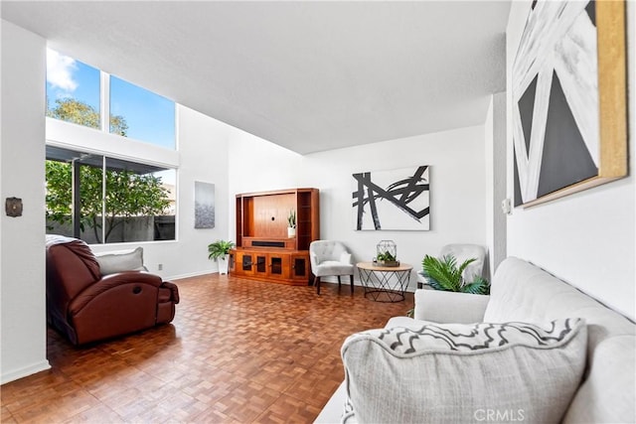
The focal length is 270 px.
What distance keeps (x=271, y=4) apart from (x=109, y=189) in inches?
182

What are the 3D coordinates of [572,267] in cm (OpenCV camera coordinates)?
(81, 18, 86)

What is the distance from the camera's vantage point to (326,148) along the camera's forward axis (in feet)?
16.7

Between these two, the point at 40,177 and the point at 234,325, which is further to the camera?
the point at 234,325

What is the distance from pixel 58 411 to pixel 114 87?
509 cm

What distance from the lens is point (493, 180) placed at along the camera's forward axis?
2789 millimetres

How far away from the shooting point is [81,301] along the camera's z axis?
2.31 metres

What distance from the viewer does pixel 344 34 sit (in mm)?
1995

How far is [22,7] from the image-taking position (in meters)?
1.76

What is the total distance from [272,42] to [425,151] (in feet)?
10.0

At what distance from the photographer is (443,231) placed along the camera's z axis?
4113 mm

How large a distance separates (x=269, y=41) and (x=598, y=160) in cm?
212

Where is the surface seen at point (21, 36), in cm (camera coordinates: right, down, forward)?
(-214, -127, 195)

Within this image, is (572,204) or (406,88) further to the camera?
(406,88)

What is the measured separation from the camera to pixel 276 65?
2389 millimetres

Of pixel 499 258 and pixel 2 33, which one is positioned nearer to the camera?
pixel 2 33

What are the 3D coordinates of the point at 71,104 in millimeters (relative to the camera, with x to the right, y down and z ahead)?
(-3895, -1693, 4254)

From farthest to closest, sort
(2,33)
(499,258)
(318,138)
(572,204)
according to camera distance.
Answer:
(318,138) > (499,258) > (2,33) > (572,204)

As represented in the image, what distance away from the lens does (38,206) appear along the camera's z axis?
2.04 m

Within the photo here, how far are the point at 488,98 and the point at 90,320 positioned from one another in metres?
4.55

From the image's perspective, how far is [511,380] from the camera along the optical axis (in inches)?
19.6

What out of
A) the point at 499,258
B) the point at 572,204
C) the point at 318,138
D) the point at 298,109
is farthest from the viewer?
the point at 318,138

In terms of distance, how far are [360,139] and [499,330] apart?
4257 millimetres
